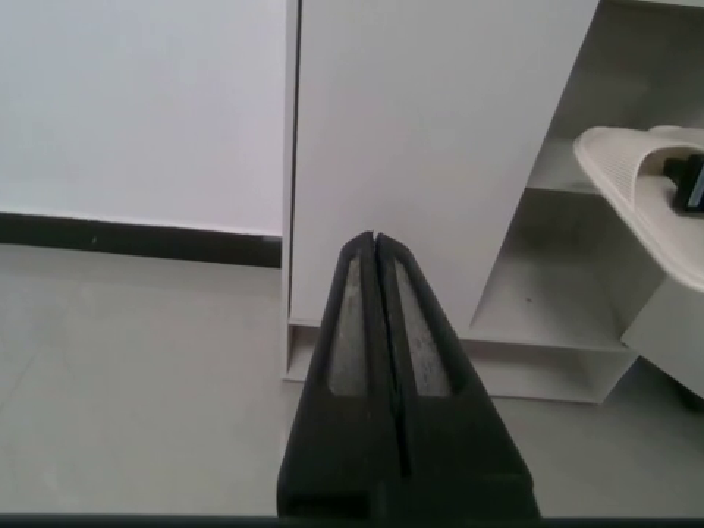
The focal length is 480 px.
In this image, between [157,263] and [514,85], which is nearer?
[514,85]

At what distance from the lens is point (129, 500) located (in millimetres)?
504

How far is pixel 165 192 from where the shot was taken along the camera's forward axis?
707 mm

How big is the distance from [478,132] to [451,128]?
0.082 ft

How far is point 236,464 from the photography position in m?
0.550

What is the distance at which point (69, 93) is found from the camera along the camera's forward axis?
2.026 ft

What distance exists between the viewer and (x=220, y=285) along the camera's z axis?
0.738 metres

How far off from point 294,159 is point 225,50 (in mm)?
269

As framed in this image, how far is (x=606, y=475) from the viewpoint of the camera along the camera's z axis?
61.1cm

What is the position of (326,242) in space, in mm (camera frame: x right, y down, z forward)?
(-28, -22, 481)

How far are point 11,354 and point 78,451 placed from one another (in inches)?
7.39

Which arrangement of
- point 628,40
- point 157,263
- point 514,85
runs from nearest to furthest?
point 514,85 < point 628,40 < point 157,263

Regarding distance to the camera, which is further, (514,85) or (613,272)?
(613,272)

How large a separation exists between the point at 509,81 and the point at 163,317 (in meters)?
0.552

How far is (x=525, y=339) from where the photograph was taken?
0.594m

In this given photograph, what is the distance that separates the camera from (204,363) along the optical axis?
2.104 feet

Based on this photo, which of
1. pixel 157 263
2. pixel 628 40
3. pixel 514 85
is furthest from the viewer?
pixel 157 263

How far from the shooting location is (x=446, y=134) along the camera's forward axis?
1.354ft

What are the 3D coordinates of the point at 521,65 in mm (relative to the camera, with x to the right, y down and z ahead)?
(133, -157, 379)

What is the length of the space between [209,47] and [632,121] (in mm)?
554

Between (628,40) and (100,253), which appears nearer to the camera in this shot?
(628,40)

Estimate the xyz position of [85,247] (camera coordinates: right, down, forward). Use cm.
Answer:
(-43.4, -2.7, 74.7)

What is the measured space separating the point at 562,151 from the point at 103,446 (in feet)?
2.105
